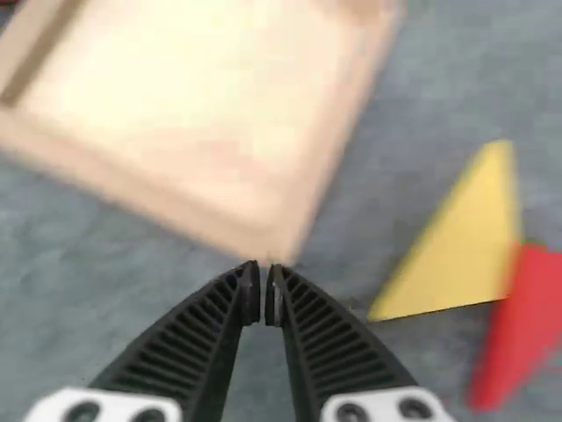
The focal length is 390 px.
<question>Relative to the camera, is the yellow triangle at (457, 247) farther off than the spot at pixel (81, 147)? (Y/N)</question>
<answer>Y.</answer>
